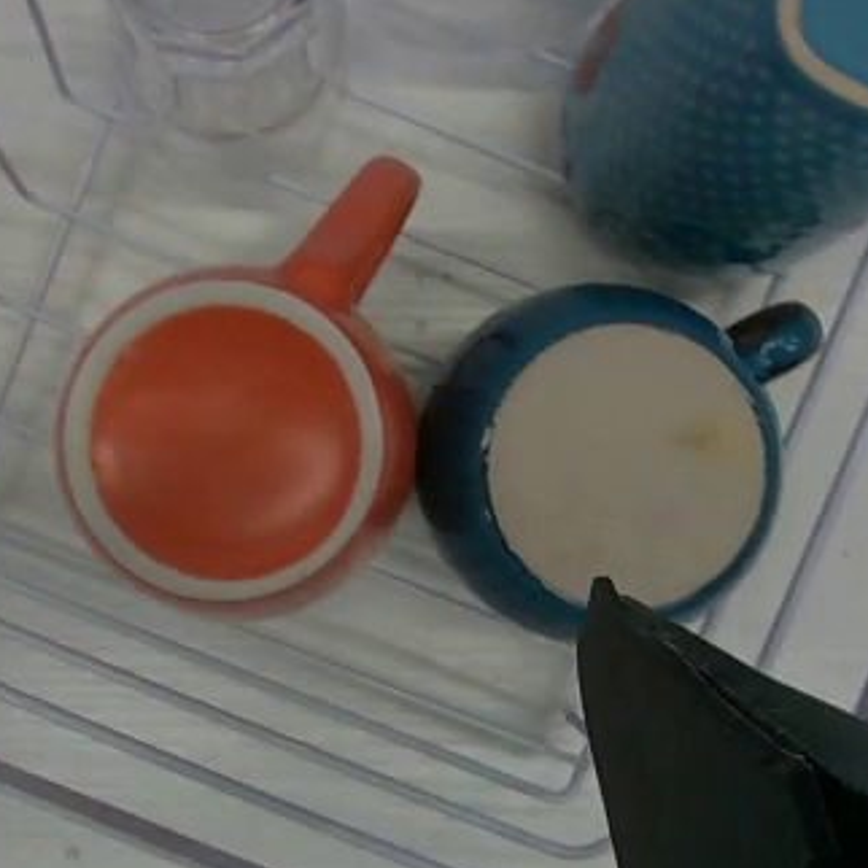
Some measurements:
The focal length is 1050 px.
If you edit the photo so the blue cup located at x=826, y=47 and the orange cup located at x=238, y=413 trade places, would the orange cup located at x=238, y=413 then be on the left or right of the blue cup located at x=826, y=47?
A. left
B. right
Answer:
B
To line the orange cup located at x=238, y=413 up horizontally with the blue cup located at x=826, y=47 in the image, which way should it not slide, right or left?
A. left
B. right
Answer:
A
